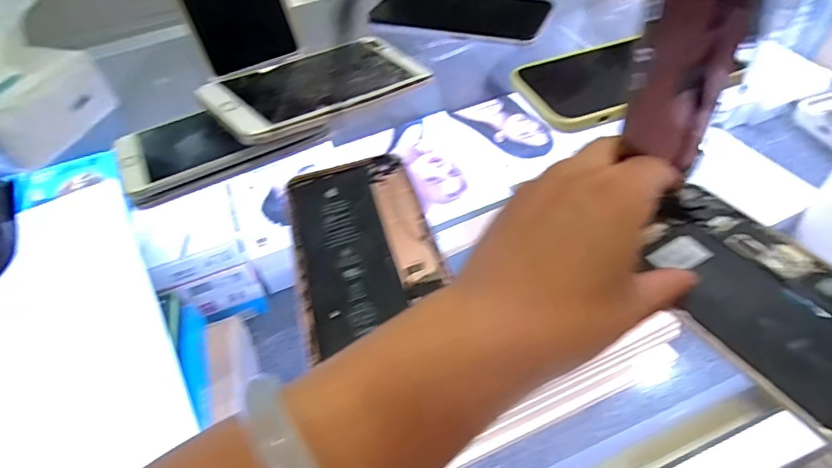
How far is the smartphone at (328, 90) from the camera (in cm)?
34.6
